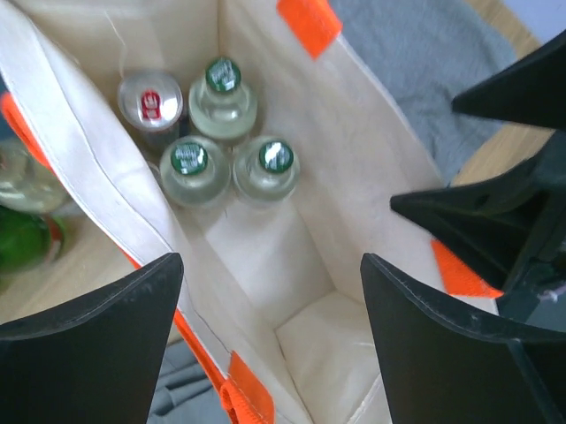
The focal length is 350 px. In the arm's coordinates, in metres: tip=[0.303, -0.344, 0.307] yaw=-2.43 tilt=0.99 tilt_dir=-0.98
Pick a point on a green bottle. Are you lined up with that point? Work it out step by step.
Green bottle: pixel (22, 240)
Where the gripper would land, going straight down: (239, 255)
Error right in the picture ≈ -0.200 m
Error up in the picture ≈ 0.014 m
Picture right, in the arm's axes = (cos(yaw), sin(yaw)) = (cos(-2.43), sin(-2.43)) = (-0.757, -0.653)
Picture up, in the arm's axes = (-sin(yaw), cos(yaw)) = (0.653, -0.757)
Move = error right × picture right + error up × picture up = -0.200 × (-0.757, -0.653) + 0.014 × (0.653, -0.757) = (0.161, 0.120) m
Target = tip + move = (0.303, -0.344) + (0.161, 0.120) = (0.464, -0.224) m
Length of the move = √(0.161² + 0.120²) = 0.201 m
Lined up (within 0.02 m)? 0.201 ≥ 0.02, so no
